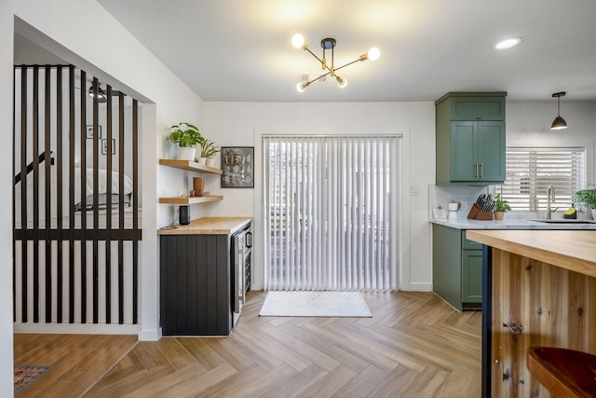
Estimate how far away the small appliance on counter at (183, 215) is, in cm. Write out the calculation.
Opposite edges: (183, 205), (184, 225)
Actual span ≈ 20.0 cm
Span in pixels = √((184 − 183)² + (225 − 205)²) = 20 px
Focal length ≈ 280 px
Distance = focal length × actual span ÷ span in pixels = 280 × 20.0 ÷ 20 = 280.0 cm
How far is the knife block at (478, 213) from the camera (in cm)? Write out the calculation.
Opposite edges: (467, 215), (493, 214)
Actual span ≈ 32.2 cm
Span in pixels = √((493 − 467)² + (215 − 214)²) = 26 px
Distance = focal length × actual span ÷ span in pixels = 280 × 32.2 ÷ 26 = 346.8 cm
